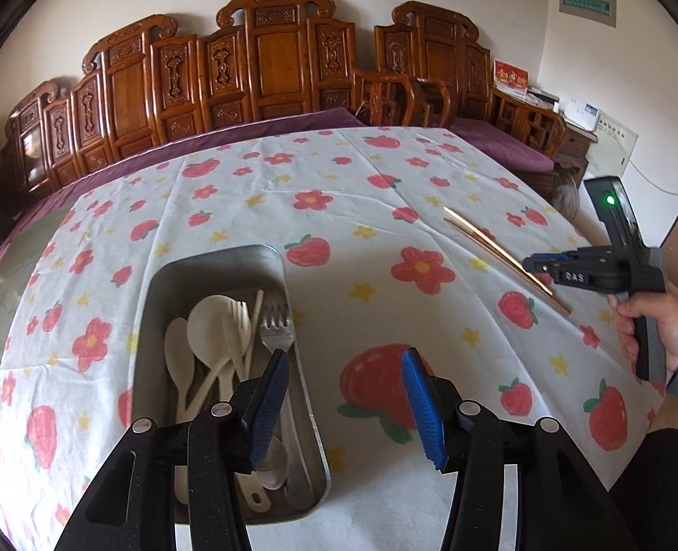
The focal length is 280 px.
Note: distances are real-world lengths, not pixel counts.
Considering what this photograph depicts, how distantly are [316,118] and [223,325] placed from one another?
1.054 metres

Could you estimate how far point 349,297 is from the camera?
0.875 feet

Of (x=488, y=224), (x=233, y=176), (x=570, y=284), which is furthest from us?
(x=233, y=176)

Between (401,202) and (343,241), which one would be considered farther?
(401,202)

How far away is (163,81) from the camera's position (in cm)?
82.3

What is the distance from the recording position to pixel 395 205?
0.377 meters

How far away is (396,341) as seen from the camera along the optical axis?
234 mm

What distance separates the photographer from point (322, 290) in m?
0.272

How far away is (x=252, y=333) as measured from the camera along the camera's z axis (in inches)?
8.95

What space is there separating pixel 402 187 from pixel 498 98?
136.2 cm

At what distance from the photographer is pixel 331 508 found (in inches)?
5.52

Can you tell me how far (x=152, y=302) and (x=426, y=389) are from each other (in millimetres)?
219

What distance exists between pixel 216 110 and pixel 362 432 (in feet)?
4.206

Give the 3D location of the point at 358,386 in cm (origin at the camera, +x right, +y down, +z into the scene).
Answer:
(1.5, 8.6, 20.6)

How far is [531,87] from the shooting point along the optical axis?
3.843 feet

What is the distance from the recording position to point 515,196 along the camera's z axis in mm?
430

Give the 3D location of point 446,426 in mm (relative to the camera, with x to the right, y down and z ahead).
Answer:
(32, 44, 70)

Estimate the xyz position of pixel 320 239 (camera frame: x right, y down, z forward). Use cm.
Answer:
(-2.2, -4.2, 32.5)

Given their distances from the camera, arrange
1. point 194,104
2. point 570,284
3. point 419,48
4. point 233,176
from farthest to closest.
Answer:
point 419,48 → point 194,104 → point 233,176 → point 570,284

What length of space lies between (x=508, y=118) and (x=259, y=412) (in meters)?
1.668

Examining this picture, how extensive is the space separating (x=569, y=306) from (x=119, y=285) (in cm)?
55.6

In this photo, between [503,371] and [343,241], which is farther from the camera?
[343,241]

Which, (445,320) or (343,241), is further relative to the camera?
(343,241)
